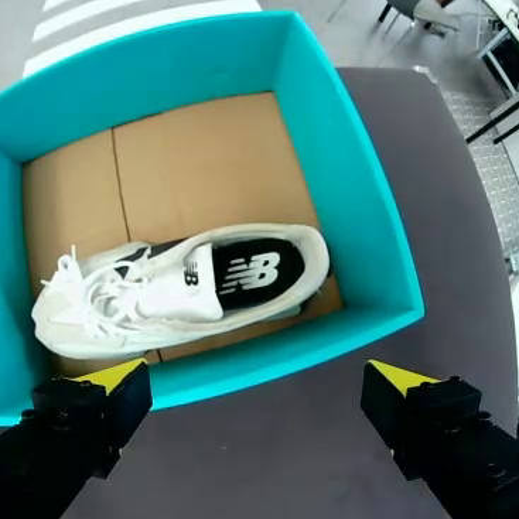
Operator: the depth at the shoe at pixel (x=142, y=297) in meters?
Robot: Its depth is about 0.210 meters.
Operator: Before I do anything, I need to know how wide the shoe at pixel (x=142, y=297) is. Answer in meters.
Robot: About 0.072 meters.
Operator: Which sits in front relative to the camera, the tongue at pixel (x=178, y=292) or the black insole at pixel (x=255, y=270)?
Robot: It looks like the tongue is nearer.
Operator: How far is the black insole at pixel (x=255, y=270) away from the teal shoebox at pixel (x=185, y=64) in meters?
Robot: About 0.223 meters, straight-line.
